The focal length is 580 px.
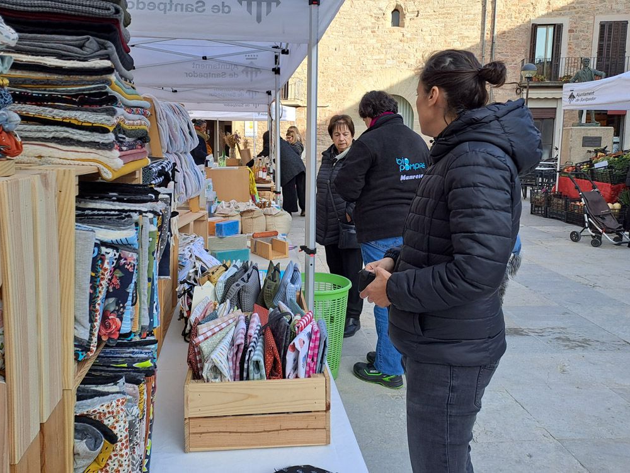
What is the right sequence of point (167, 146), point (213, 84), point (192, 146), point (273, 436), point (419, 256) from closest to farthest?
1. point (419, 256)
2. point (273, 436)
3. point (167, 146)
4. point (192, 146)
5. point (213, 84)

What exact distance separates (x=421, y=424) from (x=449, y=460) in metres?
0.13

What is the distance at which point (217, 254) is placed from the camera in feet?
15.7

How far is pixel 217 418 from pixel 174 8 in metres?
2.34

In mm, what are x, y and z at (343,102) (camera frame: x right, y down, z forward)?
(1065, -5109, 22088)

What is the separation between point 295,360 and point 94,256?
104cm

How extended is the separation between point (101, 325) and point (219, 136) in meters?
23.9

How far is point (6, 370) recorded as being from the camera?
96 centimetres

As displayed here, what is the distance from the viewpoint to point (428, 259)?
5.88 ft

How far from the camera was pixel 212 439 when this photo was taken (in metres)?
2.16

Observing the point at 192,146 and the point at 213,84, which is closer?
the point at 192,146

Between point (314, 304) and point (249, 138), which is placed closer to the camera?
point (314, 304)

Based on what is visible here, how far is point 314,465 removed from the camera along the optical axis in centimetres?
208

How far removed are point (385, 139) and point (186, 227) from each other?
60.0 inches

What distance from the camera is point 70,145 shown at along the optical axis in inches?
59.1

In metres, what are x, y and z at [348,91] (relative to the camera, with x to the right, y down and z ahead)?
(1.25, -5.48, 21.95)

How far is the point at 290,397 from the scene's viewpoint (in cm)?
219

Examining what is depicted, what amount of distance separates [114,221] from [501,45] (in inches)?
953

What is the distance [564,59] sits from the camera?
24.0m

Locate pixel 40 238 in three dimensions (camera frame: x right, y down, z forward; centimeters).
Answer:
(-52, 0, 108)

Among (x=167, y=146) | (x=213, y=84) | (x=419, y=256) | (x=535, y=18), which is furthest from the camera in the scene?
(x=535, y=18)

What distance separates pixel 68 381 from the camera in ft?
4.23

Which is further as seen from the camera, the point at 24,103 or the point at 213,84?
the point at 213,84
